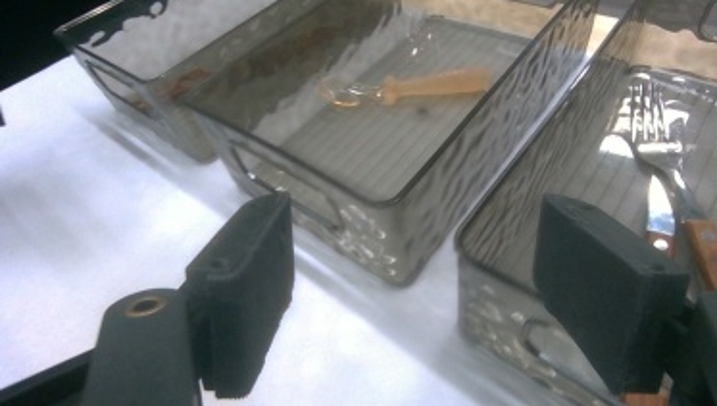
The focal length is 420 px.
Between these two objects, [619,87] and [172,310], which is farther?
[619,87]

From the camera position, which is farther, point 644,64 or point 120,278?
point 644,64

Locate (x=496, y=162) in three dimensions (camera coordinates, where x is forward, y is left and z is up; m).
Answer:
(0.259, -0.087, 0.025)

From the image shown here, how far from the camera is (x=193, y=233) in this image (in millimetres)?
281

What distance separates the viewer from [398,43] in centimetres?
37.6

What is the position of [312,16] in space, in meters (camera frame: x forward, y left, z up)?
(0.291, 0.032, 0.131)

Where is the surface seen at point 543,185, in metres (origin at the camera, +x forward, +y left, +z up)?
(0.233, -0.105, 0.010)

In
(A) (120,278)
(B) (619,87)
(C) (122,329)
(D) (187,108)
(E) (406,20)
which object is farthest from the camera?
(E) (406,20)

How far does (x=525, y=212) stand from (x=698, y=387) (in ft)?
0.567

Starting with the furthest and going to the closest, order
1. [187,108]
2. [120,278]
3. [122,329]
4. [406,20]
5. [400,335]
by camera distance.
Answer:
[406,20], [120,278], [187,108], [400,335], [122,329]

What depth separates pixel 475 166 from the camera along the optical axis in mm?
231

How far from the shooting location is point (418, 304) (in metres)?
0.222

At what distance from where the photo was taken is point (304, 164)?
7.60 inches

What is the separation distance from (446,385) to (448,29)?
1.024ft

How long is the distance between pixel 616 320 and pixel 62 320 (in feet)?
0.958

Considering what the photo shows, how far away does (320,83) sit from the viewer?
322 mm

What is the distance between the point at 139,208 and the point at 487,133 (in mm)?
244

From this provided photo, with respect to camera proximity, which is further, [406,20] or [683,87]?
[406,20]

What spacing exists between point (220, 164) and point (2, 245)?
0.518ft

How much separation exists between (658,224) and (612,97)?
0.111 m

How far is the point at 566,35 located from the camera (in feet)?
0.858

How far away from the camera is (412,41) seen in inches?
14.86

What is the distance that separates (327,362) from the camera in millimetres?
212
